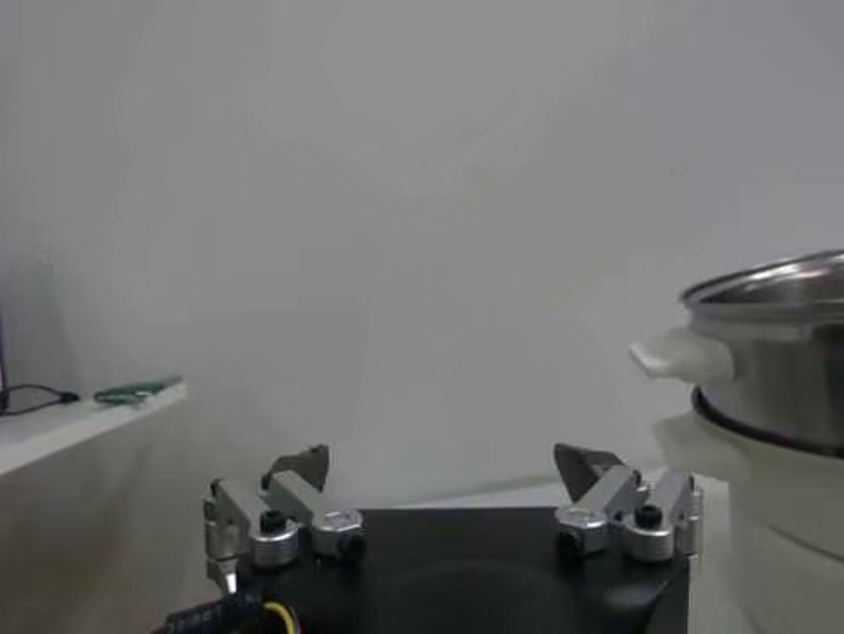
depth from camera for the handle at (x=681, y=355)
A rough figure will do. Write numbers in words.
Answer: Thirty-three centimetres
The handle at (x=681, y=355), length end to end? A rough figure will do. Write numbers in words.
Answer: Six centimetres
